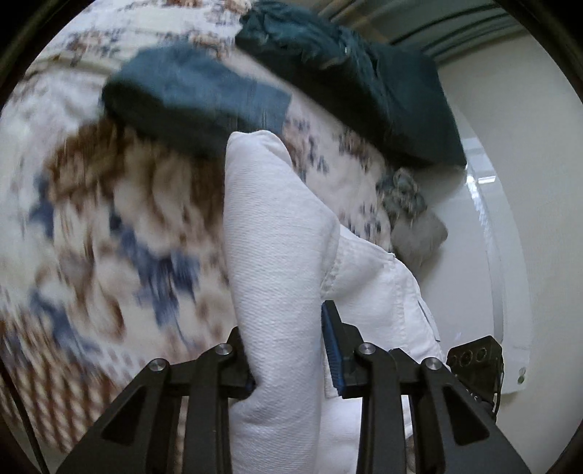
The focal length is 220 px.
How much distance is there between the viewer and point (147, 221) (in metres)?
0.249

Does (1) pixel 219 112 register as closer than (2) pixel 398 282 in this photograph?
No

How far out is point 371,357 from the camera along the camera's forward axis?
75mm

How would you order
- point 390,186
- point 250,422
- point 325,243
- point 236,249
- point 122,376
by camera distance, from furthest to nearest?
point 390,186 > point 122,376 > point 325,243 > point 236,249 > point 250,422

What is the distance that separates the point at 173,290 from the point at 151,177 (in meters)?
0.162

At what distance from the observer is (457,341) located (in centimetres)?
56.5

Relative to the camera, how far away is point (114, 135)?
0.735ft

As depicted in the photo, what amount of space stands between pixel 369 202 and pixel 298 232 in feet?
1.965

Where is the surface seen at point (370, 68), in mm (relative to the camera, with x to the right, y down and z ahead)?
(322, -740, 667)

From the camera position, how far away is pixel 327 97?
1.924 feet

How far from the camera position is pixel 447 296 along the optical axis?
65.3 cm

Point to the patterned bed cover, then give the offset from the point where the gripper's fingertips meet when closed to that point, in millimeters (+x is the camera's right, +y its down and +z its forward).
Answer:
[109,219], offset (-230, -70, 81)

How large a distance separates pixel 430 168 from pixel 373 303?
98.0cm

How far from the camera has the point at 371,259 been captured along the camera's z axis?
7.17 inches

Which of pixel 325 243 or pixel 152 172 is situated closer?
pixel 325 243

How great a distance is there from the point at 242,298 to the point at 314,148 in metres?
0.526

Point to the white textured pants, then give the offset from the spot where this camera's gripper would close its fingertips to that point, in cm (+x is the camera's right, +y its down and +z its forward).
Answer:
[277, 255], offset (-0.7, -3.1, -2.4)

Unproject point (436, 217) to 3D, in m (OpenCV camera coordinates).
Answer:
(0.509, -0.108, 0.674)

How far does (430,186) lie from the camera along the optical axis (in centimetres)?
83.7

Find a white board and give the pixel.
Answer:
(488, 233)
